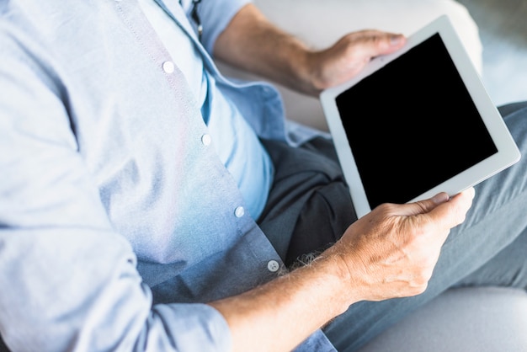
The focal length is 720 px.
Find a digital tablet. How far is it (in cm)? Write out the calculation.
Location: (417, 123)
Edge pixels: (341, 165), (482, 88)
Apparent span = sqrt((482 - 341)^2 + (165 - 88)^2) = 161 px
Physical span: about 19.5 cm
Distance from the camera = focal length * physical span / apparent span = 720 * 19.5 / 161 = 87.2 cm
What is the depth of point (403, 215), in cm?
79.6
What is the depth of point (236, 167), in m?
0.917
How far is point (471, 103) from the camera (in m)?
0.820
